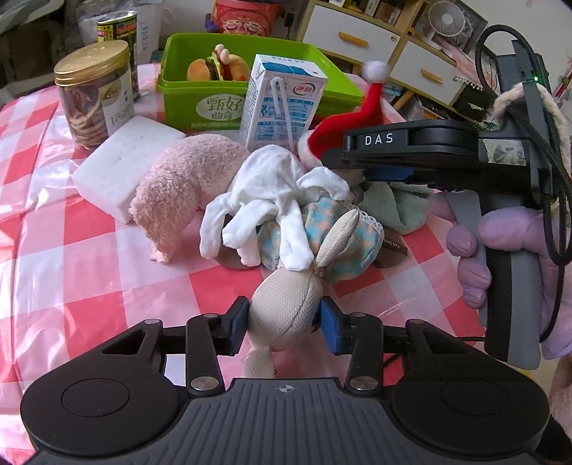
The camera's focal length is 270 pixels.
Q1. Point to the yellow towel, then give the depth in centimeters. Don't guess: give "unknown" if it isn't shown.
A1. unknown

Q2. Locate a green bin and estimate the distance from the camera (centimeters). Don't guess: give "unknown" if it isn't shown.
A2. (x=200, y=103), 25 centimeters

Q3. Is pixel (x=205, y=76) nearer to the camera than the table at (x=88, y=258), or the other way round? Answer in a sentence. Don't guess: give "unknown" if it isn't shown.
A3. Between the table at (x=88, y=258) and pixel (x=205, y=76), the lens is nearest to the table at (x=88, y=258).

